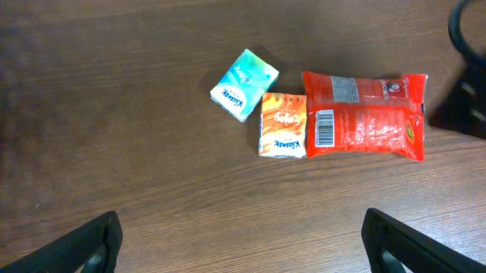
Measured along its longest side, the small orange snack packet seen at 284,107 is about 8 cm.
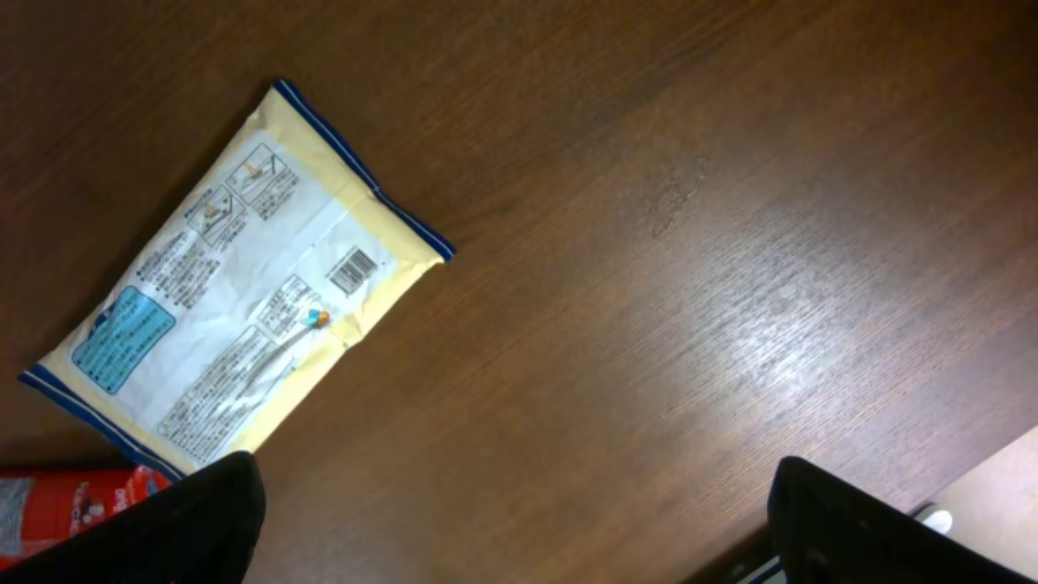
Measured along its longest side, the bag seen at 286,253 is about 22 cm.
